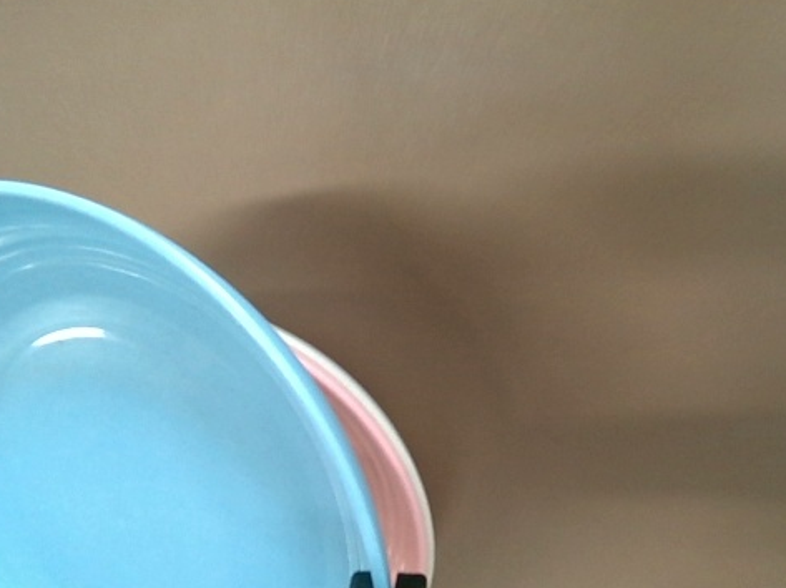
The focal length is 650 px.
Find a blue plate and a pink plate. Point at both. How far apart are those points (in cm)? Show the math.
Blue plate: pixel (98, 477), depth ≈ 17.7 cm
Pink plate: pixel (391, 477), depth ≈ 24.6 cm
Offset across the image ≈ 7.7 cm
Depth offset = 24.6 - 17.7 = 6.9 cm
Distance = √(offset across the image² + depth offset²) = √(7.7² + 6.9²) = 10.3 cm
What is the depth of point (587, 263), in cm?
22.0
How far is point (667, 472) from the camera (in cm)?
24.3
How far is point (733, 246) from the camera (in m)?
0.21
